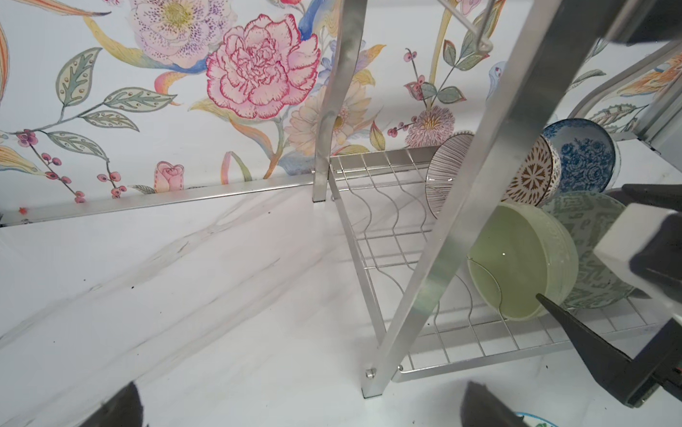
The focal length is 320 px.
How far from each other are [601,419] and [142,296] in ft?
1.706

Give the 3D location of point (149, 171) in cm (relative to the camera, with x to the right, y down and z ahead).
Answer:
(-30.4, -6.2, 48.2)

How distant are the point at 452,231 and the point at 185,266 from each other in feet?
1.205

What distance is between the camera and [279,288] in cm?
40.8

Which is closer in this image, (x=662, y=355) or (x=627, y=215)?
(x=627, y=215)

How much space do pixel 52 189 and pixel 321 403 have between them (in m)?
0.490

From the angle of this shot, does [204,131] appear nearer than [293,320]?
No

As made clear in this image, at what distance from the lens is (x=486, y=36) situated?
516mm

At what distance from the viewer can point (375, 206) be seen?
51.1cm

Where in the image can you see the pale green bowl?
(515, 263)

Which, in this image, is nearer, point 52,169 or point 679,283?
point 679,283

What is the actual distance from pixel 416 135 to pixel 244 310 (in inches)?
16.11

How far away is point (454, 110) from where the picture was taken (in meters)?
0.594

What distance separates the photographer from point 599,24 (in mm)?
98

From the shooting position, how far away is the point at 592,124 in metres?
0.449

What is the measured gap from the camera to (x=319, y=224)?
481mm

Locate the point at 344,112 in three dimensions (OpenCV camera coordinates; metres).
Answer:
(0.003, -0.150, 0.526)

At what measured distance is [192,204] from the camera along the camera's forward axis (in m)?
0.479
